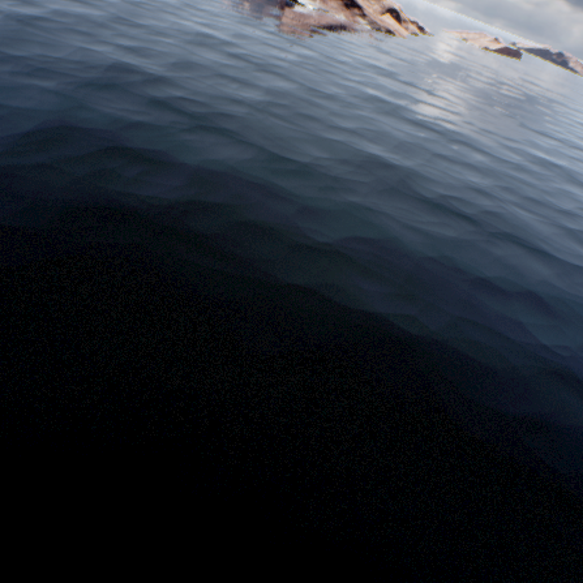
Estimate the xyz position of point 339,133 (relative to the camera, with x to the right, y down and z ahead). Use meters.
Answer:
(3.65, -12.58, 35.52)

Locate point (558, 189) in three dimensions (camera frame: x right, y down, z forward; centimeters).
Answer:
(2480, -933, 4332)

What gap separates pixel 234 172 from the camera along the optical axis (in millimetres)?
23867

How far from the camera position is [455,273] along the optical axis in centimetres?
2321

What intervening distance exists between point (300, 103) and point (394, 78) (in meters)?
30.1

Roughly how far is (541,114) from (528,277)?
6737 cm

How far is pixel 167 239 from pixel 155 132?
35.5ft

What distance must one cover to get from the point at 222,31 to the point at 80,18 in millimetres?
18657

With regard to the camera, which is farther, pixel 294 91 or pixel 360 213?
pixel 294 91

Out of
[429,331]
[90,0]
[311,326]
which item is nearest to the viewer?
[311,326]

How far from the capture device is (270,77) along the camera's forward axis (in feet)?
139

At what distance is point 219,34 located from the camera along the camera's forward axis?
1974 inches

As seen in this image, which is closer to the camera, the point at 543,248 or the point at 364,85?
the point at 543,248

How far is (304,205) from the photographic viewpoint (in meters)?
23.6

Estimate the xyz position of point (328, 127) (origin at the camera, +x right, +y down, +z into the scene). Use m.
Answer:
(2.74, -13.27, 35.89)

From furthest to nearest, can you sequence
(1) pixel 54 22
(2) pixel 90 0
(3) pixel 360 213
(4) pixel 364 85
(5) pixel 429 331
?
(4) pixel 364 85
(2) pixel 90 0
(1) pixel 54 22
(3) pixel 360 213
(5) pixel 429 331

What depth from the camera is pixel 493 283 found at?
2371 centimetres

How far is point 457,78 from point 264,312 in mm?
82016

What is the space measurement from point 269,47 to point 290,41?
30.2 ft

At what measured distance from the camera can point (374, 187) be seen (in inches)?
1142

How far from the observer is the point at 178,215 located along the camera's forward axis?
1869 cm

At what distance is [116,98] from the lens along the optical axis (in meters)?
26.7

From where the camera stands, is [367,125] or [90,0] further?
[90,0]
